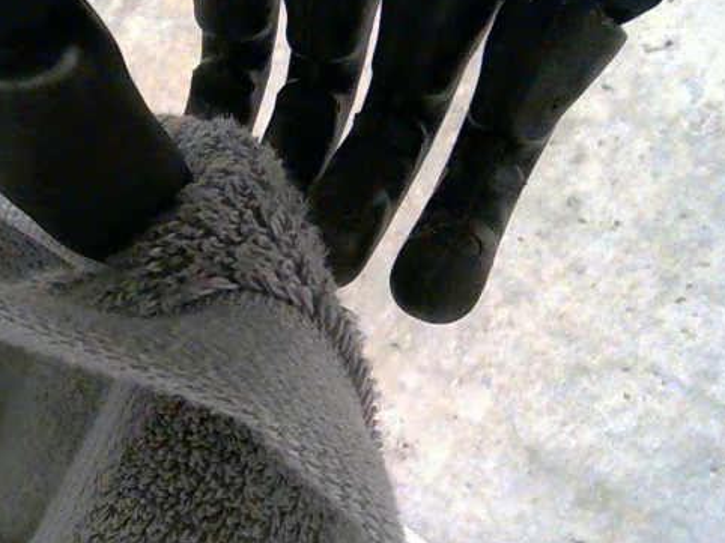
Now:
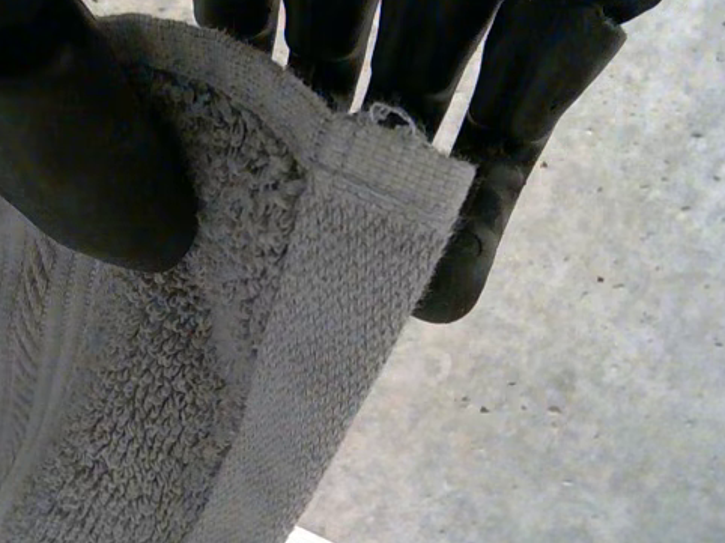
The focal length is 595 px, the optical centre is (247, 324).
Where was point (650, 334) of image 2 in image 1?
out of view
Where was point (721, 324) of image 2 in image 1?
out of view
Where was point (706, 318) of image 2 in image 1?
out of view
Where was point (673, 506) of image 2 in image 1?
out of view
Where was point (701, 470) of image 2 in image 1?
out of view
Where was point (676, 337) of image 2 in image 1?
out of view
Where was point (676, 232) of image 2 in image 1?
out of view
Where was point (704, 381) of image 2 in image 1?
out of view
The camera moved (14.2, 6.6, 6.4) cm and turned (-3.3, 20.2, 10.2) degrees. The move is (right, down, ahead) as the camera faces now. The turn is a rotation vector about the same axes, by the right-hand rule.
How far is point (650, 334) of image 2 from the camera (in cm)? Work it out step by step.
Same point in image 1: out of view, so can't triangulate
Depth by eye: about 61.4 cm
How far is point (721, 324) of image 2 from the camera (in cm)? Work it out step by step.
Same point in image 1: out of view, so can't triangulate
Depth by eye: about 60.6 cm
